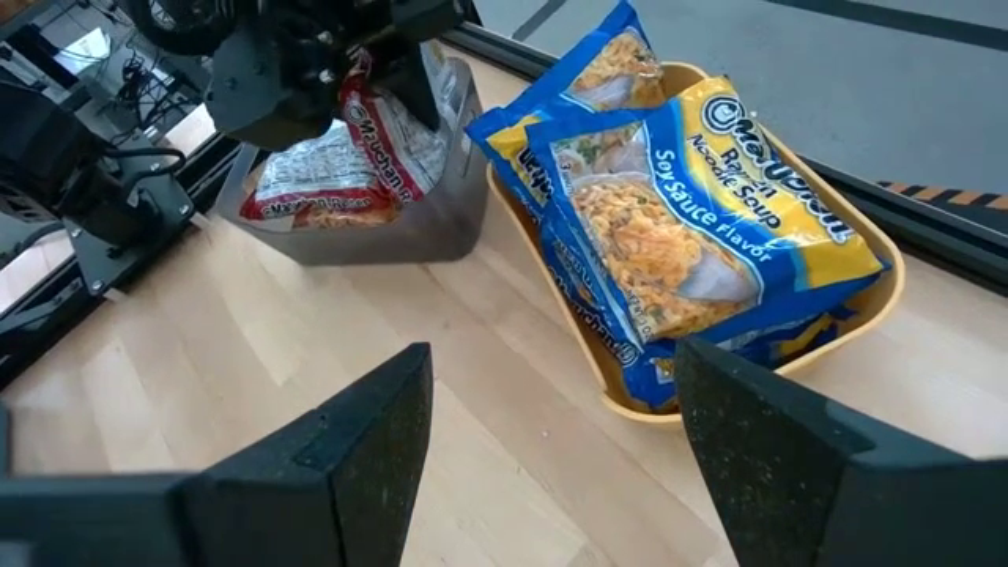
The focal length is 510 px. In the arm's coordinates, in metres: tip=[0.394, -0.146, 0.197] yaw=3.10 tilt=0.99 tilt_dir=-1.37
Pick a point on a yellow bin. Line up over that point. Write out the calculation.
Yellow bin: pixel (630, 400)
Going straight down, the gripper lands at: (654, 520)
Error right in the picture ≈ 0.002 m
Error up in the picture ≈ 0.044 m
Picture right, in the arm's axes = (cos(yaw), sin(yaw)) = (cos(3.10), sin(3.10)) = (-0.999, 0.042)
Picture up, in the arm's axes = (-sin(yaw), cos(yaw)) = (-0.042, -0.999)
Move = error right × picture right + error up × picture up = 0.002 × (-0.999, 0.042) + 0.044 × (-0.042, -0.999) = (-0.004, -0.044) m
Goal = tip + move = (0.394, -0.146) + (-0.004, -0.044) = (0.390, -0.190) m
Length of the move = √((-0.004)² + (-0.044)²) = 0.044 m
Lined up to begin with (within 0.02 m)? 0.044 ≥ 0.02, so no
